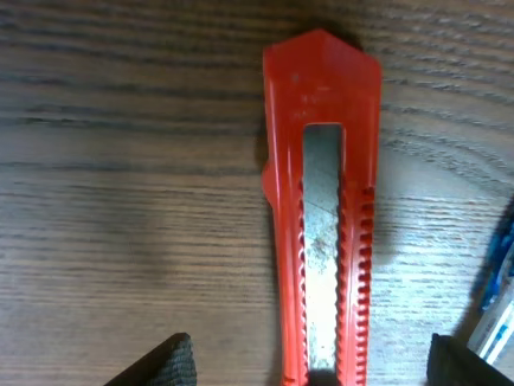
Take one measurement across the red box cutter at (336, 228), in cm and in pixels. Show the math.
True span ≈ 2.4 cm
Opposite edges: (275, 227), (372, 229)
Apparent span = √((372 - 275)² + (229 - 227)²) = 97 px
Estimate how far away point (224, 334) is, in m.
0.12
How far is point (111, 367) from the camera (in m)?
0.12
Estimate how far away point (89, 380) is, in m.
0.12
